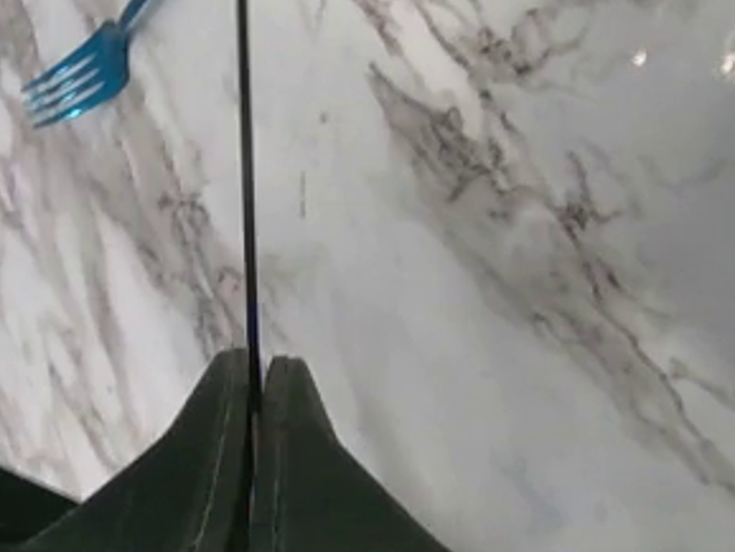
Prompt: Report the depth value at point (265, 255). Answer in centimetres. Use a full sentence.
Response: Point (265, 255) has a depth from the camera of 29.3 cm.

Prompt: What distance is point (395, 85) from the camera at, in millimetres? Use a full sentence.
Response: Looking through the camera, point (395, 85) is about 226 mm away.

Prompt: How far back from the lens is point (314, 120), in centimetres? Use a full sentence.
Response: In this image, the depth of point (314, 120) is roughly 25.7 cm.

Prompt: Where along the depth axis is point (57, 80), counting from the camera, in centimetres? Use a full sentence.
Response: From where the picture was taken, point (57, 80) is about 36.7 cm away.

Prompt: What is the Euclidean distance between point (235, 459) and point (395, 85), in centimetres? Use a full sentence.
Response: Point (235, 459) and point (395, 85) are 14.2 cm apart.

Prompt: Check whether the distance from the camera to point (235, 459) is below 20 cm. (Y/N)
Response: Y

